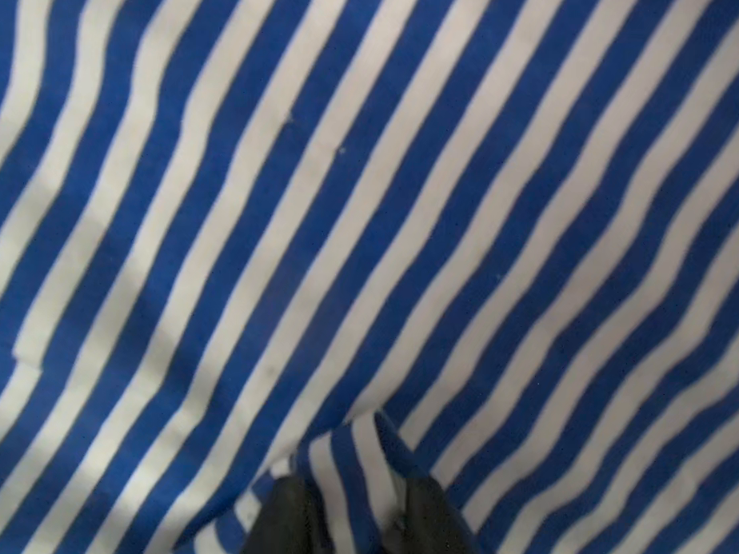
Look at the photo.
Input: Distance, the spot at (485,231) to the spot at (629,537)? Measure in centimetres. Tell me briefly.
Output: 6cm or so.
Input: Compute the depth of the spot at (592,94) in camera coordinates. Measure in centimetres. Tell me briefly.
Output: The spot at (592,94) sits about 8cm away.
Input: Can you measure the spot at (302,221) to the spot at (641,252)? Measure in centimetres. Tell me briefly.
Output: Estimated: 6cm.
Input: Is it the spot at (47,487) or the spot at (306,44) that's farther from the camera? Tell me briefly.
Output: The spot at (47,487) sits farther back.
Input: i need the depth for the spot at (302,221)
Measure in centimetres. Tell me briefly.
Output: Roughly 9cm from the viewpoint.
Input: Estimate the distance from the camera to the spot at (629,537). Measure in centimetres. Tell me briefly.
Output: 11cm.
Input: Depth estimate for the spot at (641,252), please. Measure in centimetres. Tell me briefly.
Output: About 9cm from the camera.
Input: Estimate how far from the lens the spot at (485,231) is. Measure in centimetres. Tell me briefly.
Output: The spot at (485,231) sits about 9cm away.
